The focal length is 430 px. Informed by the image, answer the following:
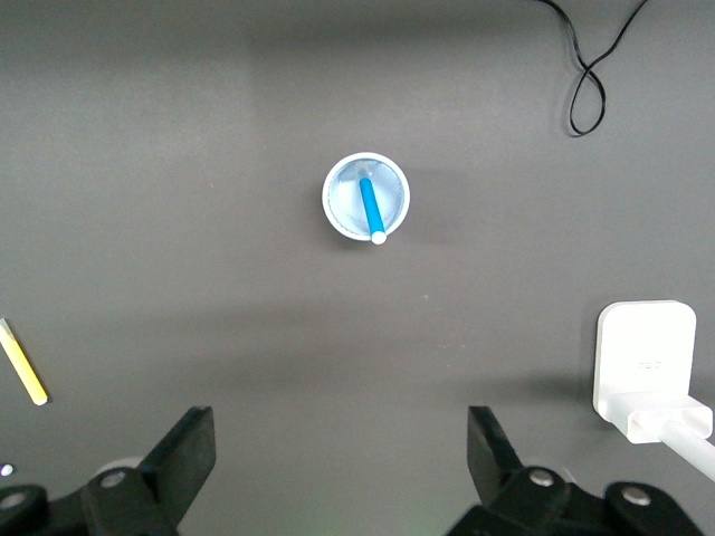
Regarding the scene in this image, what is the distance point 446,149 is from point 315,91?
0.17m

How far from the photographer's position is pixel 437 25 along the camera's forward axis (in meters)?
0.50

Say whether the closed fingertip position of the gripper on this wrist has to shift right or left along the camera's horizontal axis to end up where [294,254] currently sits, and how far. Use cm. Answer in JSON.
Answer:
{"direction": "left", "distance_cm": 7.5}

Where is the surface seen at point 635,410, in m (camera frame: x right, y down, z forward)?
(0.344, 0.176, 0.536)

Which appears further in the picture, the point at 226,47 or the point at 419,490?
the point at 419,490

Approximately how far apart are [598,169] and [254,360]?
1.675 ft

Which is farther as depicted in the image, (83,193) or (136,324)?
(136,324)

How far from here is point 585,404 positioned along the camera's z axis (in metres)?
0.60

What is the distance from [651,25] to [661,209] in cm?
21.5

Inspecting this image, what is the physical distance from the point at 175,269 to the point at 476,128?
1.395 feet

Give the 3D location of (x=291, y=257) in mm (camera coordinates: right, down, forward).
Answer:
(-91, -16, 565)

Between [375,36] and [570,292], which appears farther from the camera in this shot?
[570,292]

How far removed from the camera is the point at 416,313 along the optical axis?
0.58 metres

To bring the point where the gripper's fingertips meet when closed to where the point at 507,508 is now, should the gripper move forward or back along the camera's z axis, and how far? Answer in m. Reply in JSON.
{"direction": "back", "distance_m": 0.073}

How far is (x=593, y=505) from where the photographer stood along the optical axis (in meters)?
0.10

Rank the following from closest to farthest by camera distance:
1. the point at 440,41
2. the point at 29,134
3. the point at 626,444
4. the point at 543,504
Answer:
the point at 543,504, the point at 440,41, the point at 29,134, the point at 626,444

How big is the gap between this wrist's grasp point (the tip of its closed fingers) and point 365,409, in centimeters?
46.6

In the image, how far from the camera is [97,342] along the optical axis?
59.9cm

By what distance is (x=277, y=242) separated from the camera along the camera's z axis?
1.841ft

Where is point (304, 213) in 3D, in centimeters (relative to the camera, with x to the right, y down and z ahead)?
(-7.2, -7.1, 55.2)

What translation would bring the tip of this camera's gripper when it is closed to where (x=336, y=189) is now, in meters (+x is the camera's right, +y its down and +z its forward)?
(-0.017, -0.153, 0.338)

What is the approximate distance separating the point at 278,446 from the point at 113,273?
1.094 ft

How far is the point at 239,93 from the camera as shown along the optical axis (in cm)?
52.2

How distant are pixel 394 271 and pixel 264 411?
0.27m

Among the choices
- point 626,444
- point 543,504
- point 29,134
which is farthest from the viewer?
point 626,444

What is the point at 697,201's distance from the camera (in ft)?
1.75

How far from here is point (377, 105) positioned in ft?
1.71
